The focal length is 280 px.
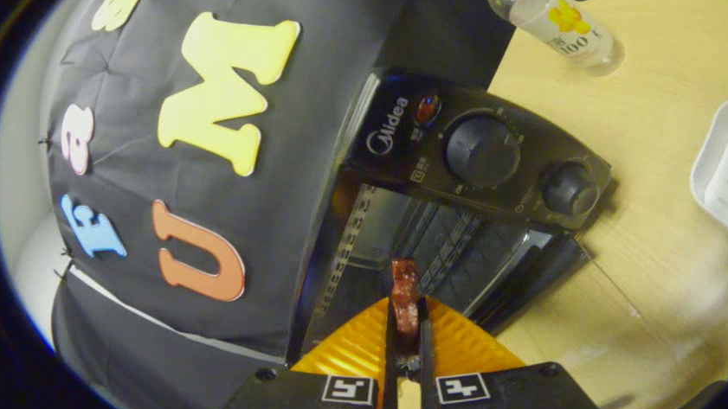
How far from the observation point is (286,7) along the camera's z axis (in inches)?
15.26

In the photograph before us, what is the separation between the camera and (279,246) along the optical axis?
2.047ft

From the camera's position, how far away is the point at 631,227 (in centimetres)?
13.7

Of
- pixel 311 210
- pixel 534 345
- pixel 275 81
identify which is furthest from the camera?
pixel 311 210

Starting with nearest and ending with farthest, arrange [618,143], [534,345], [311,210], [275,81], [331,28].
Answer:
[618,143] < [534,345] < [331,28] < [275,81] < [311,210]

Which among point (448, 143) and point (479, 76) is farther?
point (479, 76)

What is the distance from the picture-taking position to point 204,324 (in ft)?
2.561

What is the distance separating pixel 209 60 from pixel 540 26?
1.957 ft

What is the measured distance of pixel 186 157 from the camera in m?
0.538

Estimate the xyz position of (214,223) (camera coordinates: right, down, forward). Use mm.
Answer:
(-369, 56, 603)

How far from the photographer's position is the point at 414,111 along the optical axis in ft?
0.352

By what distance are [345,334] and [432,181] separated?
0.086 m

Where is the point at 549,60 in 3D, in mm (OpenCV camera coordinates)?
(244, -223, 260)

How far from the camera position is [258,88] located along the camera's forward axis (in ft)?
1.558

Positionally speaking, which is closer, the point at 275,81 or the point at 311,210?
the point at 275,81

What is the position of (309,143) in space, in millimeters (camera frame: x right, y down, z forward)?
(-109, -134, 519)

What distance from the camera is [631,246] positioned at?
13.3 cm

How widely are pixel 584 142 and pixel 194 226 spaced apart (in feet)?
2.565

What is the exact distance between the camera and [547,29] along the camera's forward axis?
5.97 inches

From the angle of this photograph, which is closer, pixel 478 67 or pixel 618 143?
pixel 618 143

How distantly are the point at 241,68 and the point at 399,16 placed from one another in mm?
328

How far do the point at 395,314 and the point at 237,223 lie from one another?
575 millimetres

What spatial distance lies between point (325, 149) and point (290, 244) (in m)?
0.263
